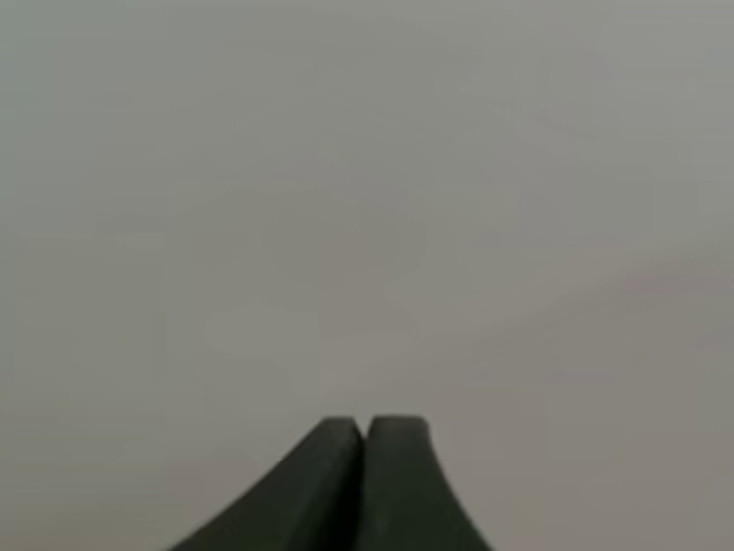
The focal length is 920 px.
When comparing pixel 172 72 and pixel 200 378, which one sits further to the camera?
pixel 200 378

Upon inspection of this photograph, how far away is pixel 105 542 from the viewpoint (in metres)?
0.441

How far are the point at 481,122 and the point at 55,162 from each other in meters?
0.163

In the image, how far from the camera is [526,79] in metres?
0.296

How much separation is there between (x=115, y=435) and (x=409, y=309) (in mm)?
148

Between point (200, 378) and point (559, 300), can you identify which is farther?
point (200, 378)

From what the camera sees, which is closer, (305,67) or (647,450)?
(305,67)

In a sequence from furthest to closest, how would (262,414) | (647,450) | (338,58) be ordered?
1. (262,414)
2. (647,450)
3. (338,58)

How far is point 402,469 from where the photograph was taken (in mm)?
104

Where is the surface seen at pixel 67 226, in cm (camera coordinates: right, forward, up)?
(-11.4, 37.0, 1.9)

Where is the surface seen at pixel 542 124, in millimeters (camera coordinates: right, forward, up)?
(59, 302, 50)

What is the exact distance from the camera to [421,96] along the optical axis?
30.8 centimetres

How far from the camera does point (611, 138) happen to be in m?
0.297

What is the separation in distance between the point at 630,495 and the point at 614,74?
167mm

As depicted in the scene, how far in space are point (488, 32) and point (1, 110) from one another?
0.186 m

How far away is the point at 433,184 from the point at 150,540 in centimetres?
22.0

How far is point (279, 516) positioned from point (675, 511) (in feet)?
1.001

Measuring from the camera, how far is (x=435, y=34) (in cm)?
29.8

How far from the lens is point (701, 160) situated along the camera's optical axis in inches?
11.52

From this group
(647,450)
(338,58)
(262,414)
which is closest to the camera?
(338,58)

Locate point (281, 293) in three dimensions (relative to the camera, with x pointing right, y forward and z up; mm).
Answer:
(-31, 357, -6)

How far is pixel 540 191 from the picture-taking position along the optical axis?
31.2cm

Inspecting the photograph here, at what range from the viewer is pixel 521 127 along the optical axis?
304 millimetres
